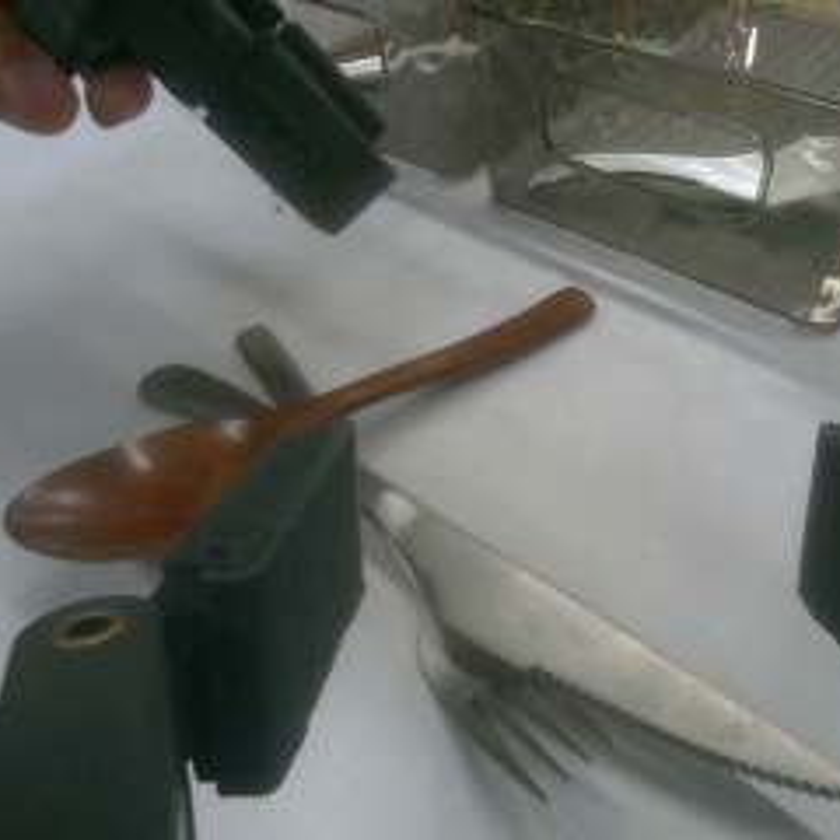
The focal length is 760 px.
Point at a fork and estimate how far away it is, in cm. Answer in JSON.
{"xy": [491, 698], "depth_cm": 17.3}
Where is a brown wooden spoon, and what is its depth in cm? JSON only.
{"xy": [120, 502], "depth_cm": 18.5}
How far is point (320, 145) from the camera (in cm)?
17.1
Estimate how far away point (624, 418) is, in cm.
23.5
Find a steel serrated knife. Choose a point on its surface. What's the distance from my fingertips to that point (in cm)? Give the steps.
Where the fingertips would meet: pixel (573, 465), depth ≈ 11.2 cm
Steel serrated knife: pixel (502, 603), depth ≈ 17.7 cm
Ahead = object depth - fingertip depth = 17.7 - 11.2 = 6.5 cm
Right of the fingertips ≈ -1.1 cm
Down from the fingertips ≈ 3.6 cm
Straight-line distance = sqrt(ahead^2 + right^2 + down^2) = sqrt(6.5^2 + (-1.1)^2 + 3.6^2) = 7.5 cm
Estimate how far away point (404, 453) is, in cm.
22.8
